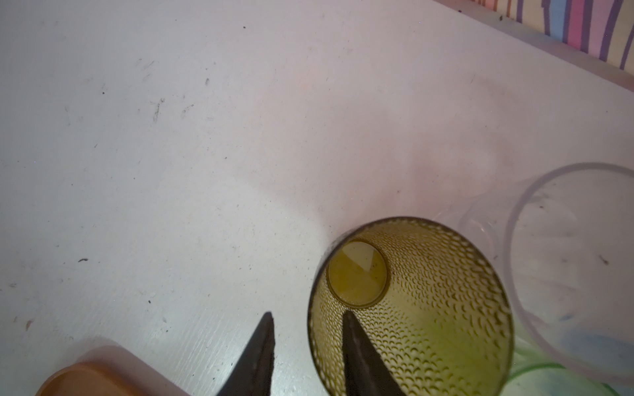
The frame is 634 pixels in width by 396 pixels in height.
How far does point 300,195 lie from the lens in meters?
0.19

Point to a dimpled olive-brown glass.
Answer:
[428, 309]

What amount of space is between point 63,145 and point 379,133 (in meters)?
0.29

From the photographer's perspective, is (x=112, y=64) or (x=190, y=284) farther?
(x=112, y=64)

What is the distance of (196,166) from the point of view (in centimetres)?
19.6

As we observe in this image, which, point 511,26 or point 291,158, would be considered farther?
point 511,26

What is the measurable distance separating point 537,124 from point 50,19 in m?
0.46

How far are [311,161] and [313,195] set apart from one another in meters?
0.03

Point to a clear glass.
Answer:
[576,256]

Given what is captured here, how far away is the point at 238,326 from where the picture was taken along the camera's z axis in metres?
0.18

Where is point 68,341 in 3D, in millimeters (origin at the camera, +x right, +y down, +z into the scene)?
(-194, 111, 183)

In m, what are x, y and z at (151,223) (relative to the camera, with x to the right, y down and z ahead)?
(-0.132, 0.021, 0.191)

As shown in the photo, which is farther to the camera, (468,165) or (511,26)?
(511,26)

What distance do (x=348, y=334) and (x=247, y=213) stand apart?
132 mm

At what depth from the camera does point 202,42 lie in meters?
0.21

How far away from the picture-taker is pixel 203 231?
0.620ft

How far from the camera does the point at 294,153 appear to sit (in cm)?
19.4

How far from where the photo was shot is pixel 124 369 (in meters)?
0.18

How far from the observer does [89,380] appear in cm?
17.5
